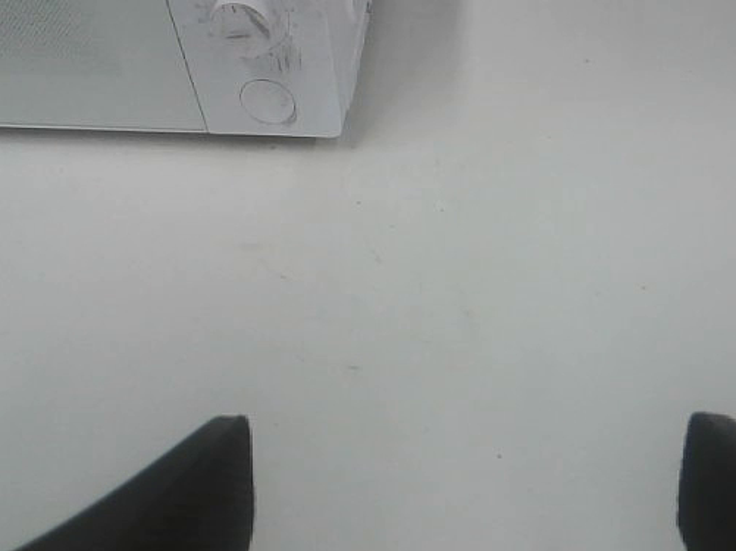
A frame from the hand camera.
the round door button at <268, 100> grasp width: 3.5 cm
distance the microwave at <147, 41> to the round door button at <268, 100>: 7.8 cm
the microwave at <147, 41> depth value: 46.0 cm
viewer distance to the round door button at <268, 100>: 49.1 cm
